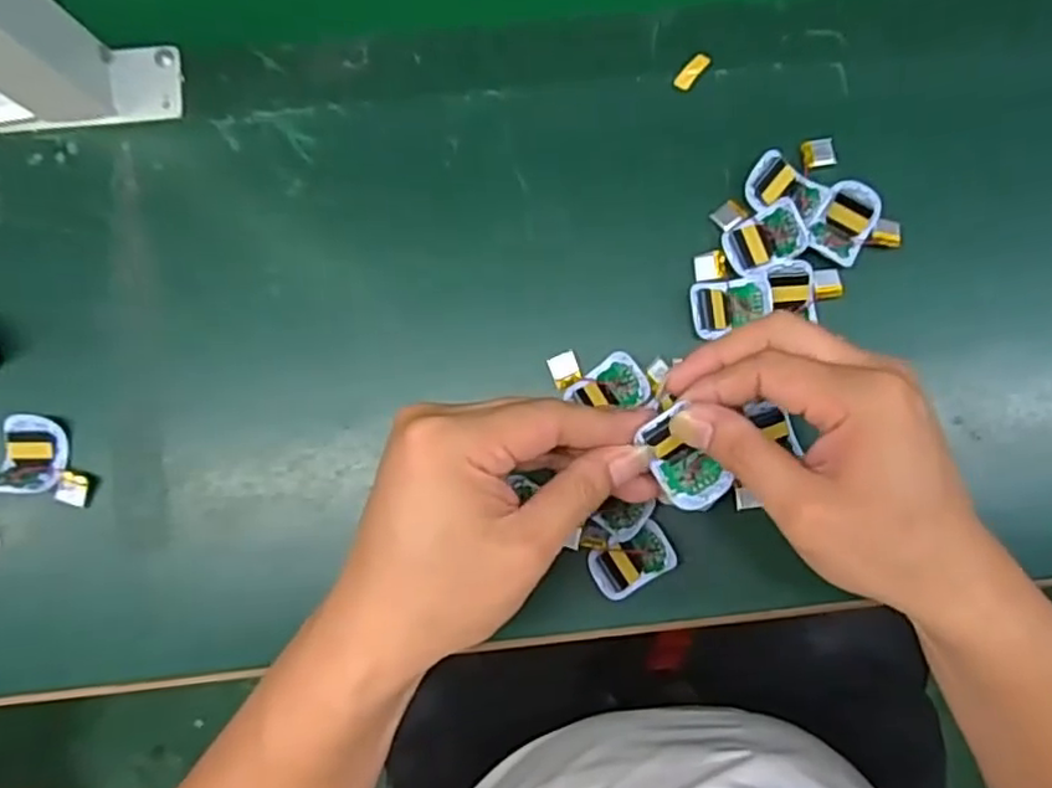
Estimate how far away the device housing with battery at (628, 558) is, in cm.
41.2
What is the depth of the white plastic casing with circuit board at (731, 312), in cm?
41.3
